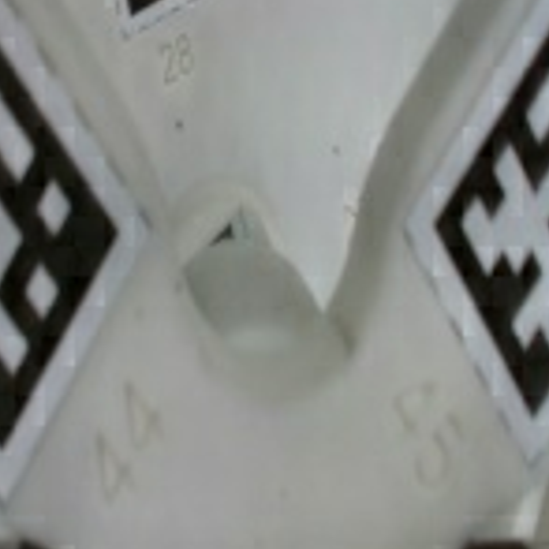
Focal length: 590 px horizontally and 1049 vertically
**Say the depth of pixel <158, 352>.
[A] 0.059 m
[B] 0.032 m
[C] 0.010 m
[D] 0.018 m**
[A] 0.059 m

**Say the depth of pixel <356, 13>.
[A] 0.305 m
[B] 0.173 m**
[B] 0.173 m

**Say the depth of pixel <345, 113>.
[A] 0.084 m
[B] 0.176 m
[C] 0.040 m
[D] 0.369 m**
[B] 0.176 m

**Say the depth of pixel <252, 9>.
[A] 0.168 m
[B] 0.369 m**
[A] 0.168 m

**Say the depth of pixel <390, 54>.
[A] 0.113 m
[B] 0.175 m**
[B] 0.175 m

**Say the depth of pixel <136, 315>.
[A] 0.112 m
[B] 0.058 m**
[B] 0.058 m

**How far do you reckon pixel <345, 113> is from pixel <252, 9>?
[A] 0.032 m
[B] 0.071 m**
[A] 0.032 m

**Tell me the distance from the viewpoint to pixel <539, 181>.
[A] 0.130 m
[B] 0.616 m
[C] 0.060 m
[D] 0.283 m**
[C] 0.060 m

